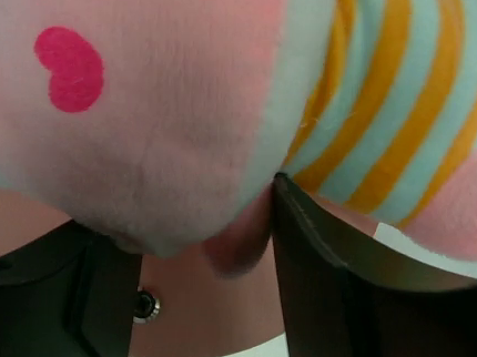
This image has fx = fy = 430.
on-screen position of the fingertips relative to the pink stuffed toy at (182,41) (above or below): Below.
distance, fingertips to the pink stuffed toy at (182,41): 75 millimetres.
